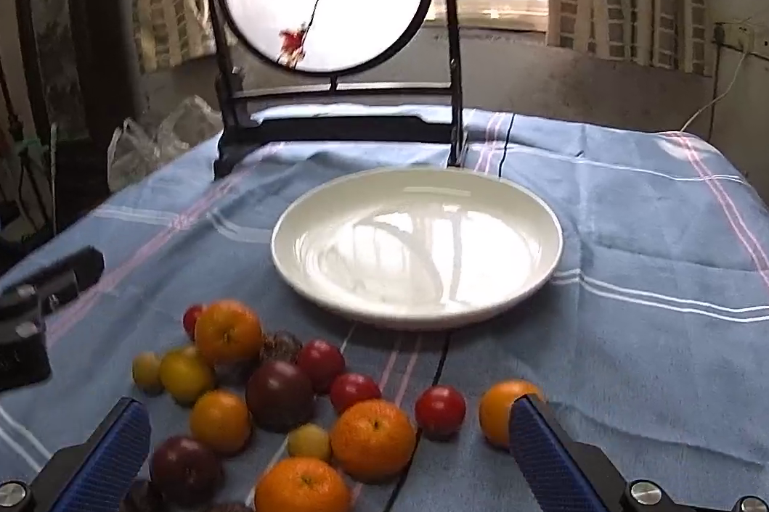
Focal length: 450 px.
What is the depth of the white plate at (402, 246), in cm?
37.9
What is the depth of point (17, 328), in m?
0.118
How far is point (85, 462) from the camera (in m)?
0.079
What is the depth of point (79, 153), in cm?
157.1
